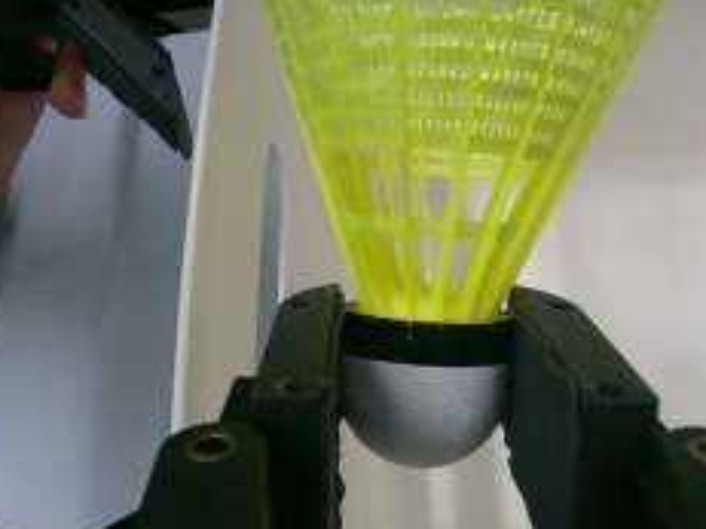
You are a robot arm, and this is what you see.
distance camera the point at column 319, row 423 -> ~71 millimetres
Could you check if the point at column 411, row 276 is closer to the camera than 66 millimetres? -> No
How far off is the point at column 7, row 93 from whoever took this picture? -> ~218 millimetres
